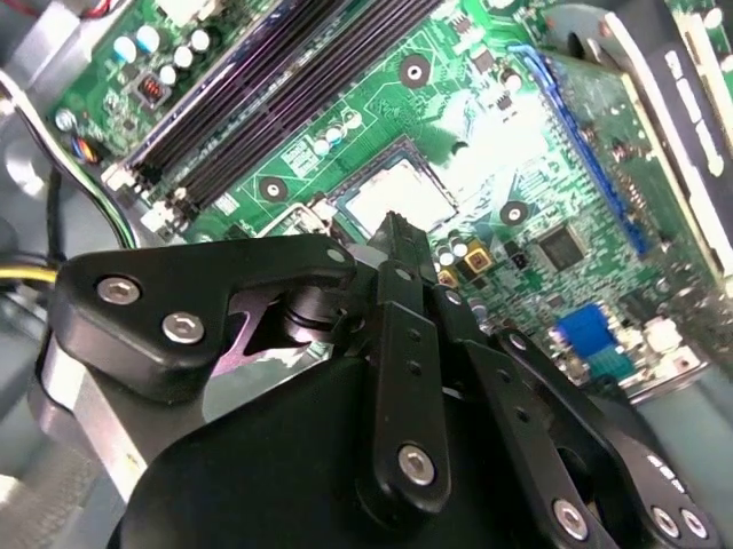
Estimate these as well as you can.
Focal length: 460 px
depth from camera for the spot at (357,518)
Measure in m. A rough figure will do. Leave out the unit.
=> 0.06
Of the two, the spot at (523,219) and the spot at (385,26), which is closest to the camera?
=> spot at (385,26)
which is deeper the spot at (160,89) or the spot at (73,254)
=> spot at (73,254)
